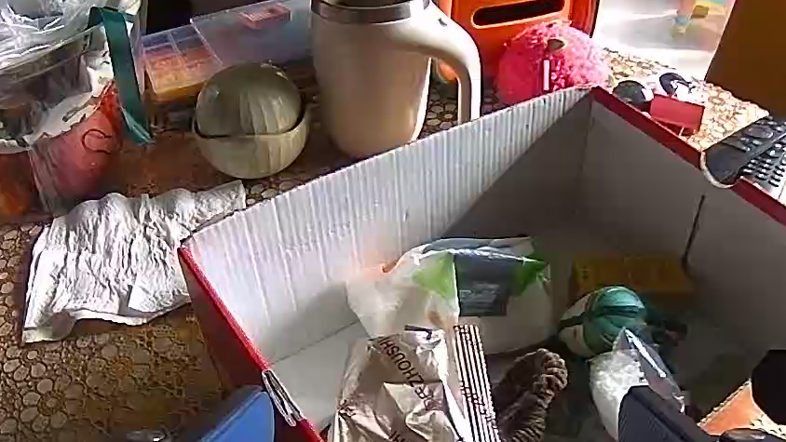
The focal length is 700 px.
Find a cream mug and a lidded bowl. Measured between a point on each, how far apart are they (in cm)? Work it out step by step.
Cream mug: pixel (381, 77), depth ≈ 50.4 cm
Lidded bowl: pixel (248, 117), depth ≈ 48.3 cm
Difference in the image plane ≈ 10.0 cm
Depth difference = 50.4 - 48.3 = 2.1 cm
Total distance = √(difference in the image plane² + depth difference²) = √(10.0² + 2.1²) = 10.2 cm
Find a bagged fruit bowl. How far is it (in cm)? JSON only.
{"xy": [26, 77], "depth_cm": 42.9}
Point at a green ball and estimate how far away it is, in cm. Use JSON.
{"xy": [603, 314], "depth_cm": 34.9}
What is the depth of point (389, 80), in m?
0.508
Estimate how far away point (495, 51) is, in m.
0.612
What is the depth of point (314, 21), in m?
0.494
